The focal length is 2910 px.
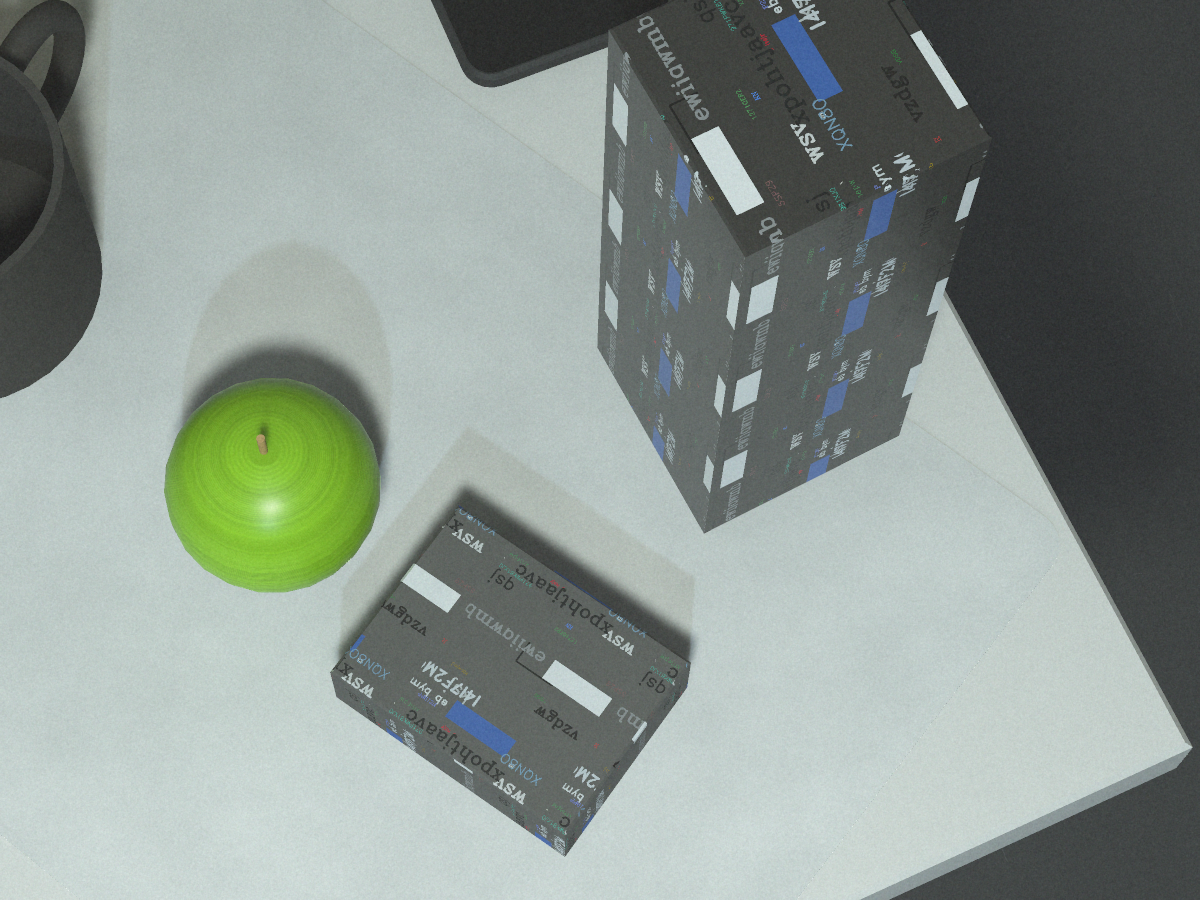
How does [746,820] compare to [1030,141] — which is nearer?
[746,820]

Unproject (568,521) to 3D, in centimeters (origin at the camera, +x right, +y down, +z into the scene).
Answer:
(-1.0, 2.2, 90.6)

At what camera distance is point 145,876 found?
0.865m

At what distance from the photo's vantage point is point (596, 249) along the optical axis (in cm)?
93.9

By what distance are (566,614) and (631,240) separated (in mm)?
121

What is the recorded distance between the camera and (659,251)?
0.789 meters

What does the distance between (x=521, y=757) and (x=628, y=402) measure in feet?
0.427

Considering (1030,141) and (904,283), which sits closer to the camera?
(904,283)

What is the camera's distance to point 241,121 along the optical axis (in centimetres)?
95.3

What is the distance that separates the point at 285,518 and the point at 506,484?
89mm

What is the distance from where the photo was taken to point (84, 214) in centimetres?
90.0

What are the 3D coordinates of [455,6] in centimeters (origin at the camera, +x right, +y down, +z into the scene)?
(-4.8, -14.6, 96.0)

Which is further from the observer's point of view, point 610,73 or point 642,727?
point 642,727

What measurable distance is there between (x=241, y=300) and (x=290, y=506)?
0.354 ft

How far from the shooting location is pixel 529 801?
2.774ft

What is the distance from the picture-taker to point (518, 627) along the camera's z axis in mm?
864

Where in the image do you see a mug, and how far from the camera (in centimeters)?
[65, 232], 87.3 centimeters

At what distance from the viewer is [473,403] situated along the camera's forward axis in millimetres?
919
